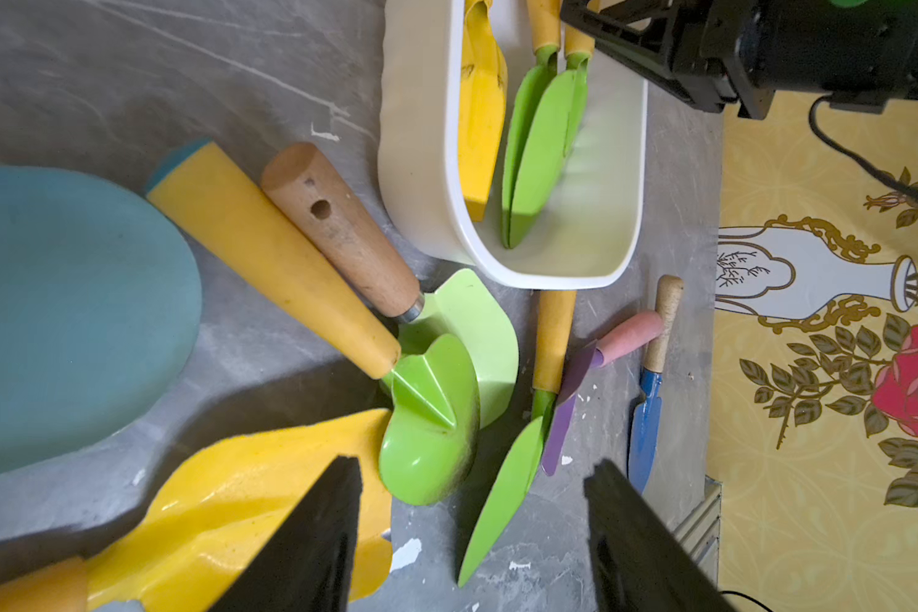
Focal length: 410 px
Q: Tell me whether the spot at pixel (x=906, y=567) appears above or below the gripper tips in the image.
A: Below.
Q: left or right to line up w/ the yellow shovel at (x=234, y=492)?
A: Left.
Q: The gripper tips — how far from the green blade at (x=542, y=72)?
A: 7.7 inches.
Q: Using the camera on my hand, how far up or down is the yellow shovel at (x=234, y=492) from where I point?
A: 2.1 inches down.
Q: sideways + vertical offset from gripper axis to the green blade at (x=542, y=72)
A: 1.7 inches right, then 2.6 inches up.
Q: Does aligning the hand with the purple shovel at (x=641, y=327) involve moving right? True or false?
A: True.
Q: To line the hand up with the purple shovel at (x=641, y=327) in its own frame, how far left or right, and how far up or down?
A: 6.3 inches right, then 5.4 inches down.
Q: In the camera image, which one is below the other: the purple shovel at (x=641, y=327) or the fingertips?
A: The fingertips.
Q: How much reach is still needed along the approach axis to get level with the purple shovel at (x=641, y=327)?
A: 9.3 inches.
